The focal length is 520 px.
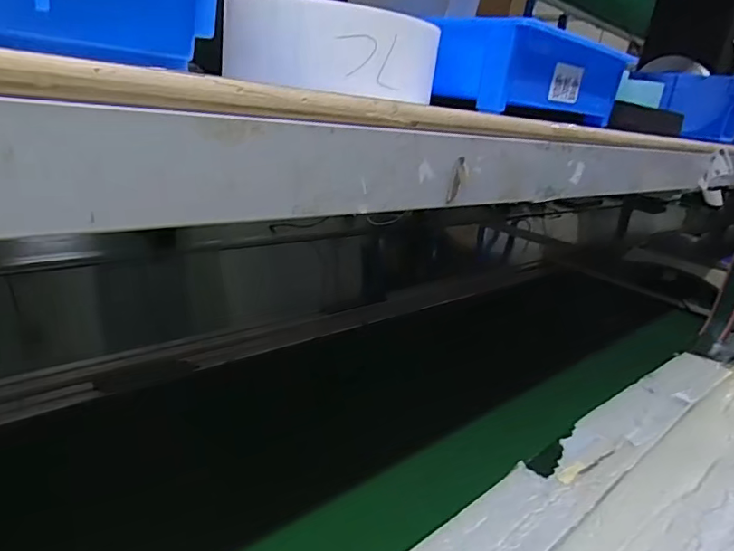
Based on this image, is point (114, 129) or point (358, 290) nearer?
point (114, 129)

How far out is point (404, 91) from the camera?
14.47 inches

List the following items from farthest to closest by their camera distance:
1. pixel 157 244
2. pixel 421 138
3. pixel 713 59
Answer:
pixel 157 244, pixel 713 59, pixel 421 138

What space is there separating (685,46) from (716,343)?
656 millimetres

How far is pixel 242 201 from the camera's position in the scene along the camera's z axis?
9.87 inches

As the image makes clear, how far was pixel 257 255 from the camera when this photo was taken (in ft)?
8.613

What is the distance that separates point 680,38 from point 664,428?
2.791ft

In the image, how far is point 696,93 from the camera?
80.4cm

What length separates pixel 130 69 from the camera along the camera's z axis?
0.654ft

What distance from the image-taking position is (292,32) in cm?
33.7

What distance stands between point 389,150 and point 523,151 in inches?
6.01

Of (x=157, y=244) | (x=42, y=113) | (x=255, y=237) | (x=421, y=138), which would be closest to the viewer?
(x=42, y=113)

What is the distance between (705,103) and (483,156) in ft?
2.091

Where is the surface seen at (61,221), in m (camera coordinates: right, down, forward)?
(-0.117, -0.021, 0.197)

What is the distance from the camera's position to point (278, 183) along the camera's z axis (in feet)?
0.855

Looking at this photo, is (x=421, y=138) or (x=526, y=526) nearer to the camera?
(x=421, y=138)

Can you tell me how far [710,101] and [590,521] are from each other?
2.104 feet

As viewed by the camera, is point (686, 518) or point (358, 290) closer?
point (686, 518)

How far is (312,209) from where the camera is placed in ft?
0.920

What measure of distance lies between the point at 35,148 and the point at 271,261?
2.578 m

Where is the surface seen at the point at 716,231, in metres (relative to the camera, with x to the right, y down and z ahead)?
(1.589, -0.202, 2.373)

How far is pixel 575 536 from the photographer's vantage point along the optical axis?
0.557m

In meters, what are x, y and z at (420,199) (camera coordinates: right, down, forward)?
(0.035, -0.049, 0.337)
